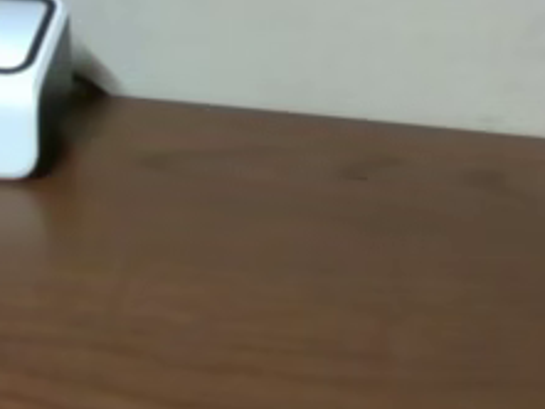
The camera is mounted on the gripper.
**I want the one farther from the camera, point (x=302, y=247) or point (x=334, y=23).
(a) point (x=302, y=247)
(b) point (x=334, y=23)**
(b)

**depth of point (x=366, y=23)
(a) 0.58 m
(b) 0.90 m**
(a)

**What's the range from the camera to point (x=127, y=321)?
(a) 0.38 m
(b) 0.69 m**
(a)

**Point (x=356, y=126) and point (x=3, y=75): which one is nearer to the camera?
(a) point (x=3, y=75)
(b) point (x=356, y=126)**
(a)

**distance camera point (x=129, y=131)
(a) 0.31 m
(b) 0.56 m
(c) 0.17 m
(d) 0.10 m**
(b)

